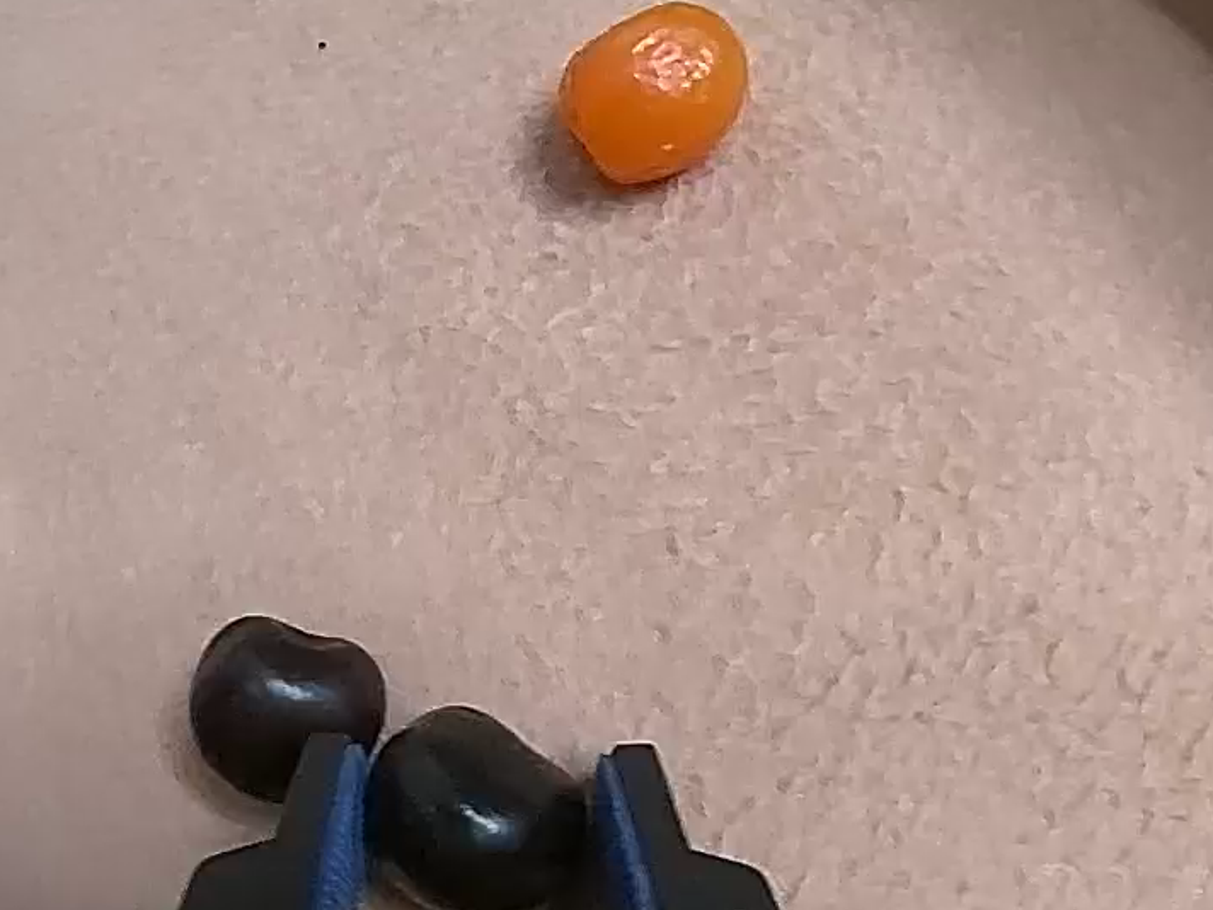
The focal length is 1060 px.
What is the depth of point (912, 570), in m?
0.124
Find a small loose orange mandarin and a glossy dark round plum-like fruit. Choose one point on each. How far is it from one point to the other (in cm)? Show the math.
Small loose orange mandarin: at (653, 92), depth ≈ 13.3 cm
Glossy dark round plum-like fruit: at (474, 839), depth ≈ 11.1 cm
Offset in the image plane ≈ 9.5 cm
Depth offset = 13.3 - 11.1 = 2.2 cm
Total distance = √(offset in the image plane² + depth offset²) = √(9.5² + 2.2²) = 9.8 cm
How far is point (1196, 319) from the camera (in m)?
0.120
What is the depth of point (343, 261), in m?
0.157
